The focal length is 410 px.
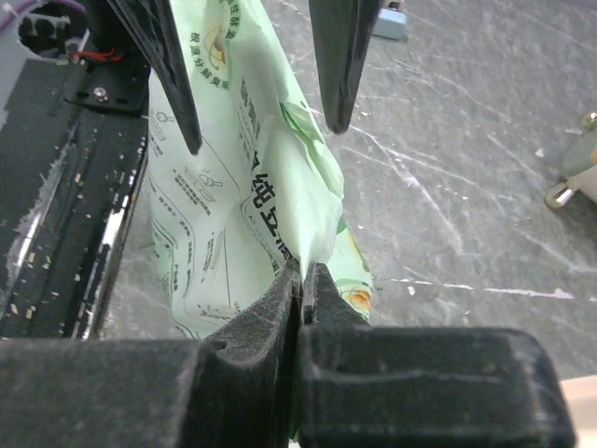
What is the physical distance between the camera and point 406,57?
505 mm

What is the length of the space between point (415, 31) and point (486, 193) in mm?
251

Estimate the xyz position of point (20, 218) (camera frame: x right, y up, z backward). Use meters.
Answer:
(-0.224, 0.004, -0.339)

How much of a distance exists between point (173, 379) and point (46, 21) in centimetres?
51.7

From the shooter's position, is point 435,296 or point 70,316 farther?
point 435,296

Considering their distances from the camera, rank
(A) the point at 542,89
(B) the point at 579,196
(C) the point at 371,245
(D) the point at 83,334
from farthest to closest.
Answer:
(A) the point at 542,89 → (B) the point at 579,196 → (C) the point at 371,245 → (D) the point at 83,334

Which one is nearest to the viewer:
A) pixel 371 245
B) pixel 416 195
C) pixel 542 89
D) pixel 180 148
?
pixel 180 148

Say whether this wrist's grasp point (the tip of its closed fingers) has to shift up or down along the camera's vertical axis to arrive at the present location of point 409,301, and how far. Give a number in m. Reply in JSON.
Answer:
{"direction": "down", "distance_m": 0.053}

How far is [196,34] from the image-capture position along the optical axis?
0.21 metres

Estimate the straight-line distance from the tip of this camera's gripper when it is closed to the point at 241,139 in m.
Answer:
0.09

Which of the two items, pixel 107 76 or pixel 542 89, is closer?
pixel 107 76

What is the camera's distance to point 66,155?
37.0 centimetres

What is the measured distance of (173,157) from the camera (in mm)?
238

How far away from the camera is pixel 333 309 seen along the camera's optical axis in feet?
0.32

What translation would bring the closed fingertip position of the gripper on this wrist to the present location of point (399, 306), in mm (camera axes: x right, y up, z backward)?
(88, -56, -211)

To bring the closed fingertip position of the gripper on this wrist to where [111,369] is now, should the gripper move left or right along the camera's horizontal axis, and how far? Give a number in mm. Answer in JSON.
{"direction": "left", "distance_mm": 19}

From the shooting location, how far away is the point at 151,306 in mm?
330

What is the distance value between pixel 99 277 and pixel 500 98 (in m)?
0.49

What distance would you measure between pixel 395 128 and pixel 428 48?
0.15 metres

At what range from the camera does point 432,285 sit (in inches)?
14.74

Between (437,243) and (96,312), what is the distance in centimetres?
30.8

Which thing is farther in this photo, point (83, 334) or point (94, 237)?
point (94, 237)

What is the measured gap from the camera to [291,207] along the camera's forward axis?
14.8 cm

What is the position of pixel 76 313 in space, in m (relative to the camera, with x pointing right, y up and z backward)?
(-0.169, -0.068, -0.319)

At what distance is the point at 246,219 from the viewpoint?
198 mm

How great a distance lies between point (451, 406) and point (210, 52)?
21.5 centimetres

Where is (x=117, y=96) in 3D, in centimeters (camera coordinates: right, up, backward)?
(-17.4, 12.2, -39.8)
